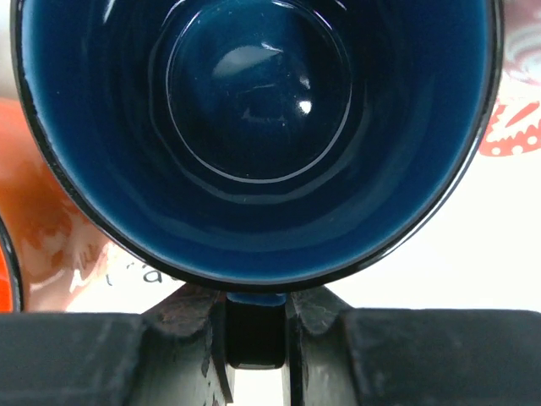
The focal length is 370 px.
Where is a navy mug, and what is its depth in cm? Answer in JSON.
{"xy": [258, 128], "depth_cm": 14.5}
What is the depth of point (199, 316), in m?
0.074
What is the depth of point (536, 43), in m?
0.066
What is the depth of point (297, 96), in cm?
14.1
